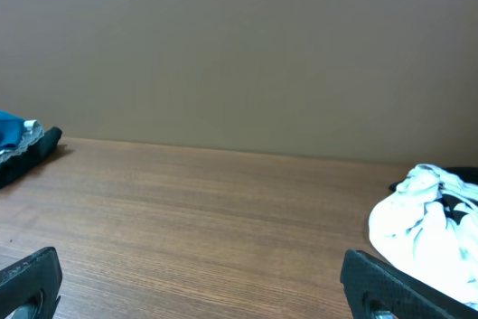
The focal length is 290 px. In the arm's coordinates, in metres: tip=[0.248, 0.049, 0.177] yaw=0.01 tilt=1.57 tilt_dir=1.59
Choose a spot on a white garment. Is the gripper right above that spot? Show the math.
White garment: pixel (444, 251)
Spot straight below the gripper: below the image
Gap right in the image ≈ 0.272 m
Gap up in the image ≈ 0.195 m
Image right, in the arm's axes = (cos(yaw), sin(yaw)) = (cos(0.01), sin(0.01)) = (1.000, 0.010)
Image up, in the arm's axes = (-sin(yaw), cos(yaw)) = (-0.010, 1.000)
Move = gap right × image right + gap up × image up = 0.272 × (1.000, 0.010) + 0.195 × (-0.010, 1.000) = (0.270, 0.198) m
New position = tip + move = (0.248, 0.049) + (0.270, 0.198) = (0.518, 0.247) m
Length of the move = √(0.270² + 0.198²) = 0.335 m
Lined up (within 0.02 m)? 0.335 ≥ 0.02, so no
